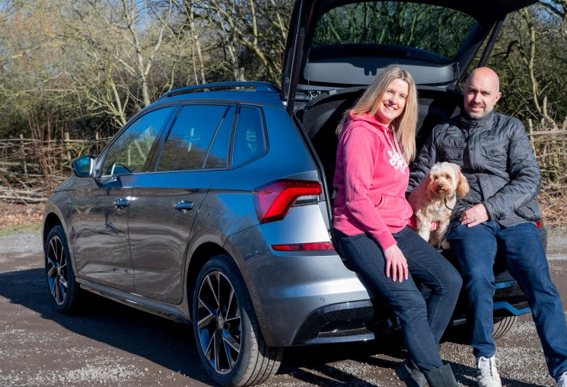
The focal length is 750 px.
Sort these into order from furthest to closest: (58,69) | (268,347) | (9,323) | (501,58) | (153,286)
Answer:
(58,69), (501,58), (9,323), (153,286), (268,347)

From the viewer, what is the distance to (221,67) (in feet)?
59.8

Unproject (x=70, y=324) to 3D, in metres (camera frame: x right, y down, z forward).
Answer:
(-1.77, 1.08, 6.28)

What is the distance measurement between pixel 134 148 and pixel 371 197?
2.33 meters

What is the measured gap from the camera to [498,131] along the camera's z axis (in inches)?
179

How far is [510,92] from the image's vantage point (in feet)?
60.2

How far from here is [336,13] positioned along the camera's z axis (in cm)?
482

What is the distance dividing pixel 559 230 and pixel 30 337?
828 centimetres

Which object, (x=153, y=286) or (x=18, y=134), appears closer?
(x=153, y=286)

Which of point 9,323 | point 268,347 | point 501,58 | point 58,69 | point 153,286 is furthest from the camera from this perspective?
point 58,69

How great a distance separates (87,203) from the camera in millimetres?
5996

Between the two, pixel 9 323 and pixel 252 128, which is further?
pixel 9 323

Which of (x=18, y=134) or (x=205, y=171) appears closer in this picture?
(x=205, y=171)

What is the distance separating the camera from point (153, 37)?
747 inches

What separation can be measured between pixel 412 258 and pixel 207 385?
4.79 ft

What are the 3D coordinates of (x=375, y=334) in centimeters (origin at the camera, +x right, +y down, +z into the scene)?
(49, 75, 398)

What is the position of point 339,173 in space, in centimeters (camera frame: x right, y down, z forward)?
(31, -11, 407)

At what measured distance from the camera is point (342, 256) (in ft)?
12.8

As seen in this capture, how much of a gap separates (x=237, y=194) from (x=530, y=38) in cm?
1537

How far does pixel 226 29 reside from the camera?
16316mm

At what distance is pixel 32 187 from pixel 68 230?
11998 millimetres

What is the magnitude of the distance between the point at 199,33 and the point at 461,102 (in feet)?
44.2

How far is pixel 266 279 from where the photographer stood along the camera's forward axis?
3914 mm
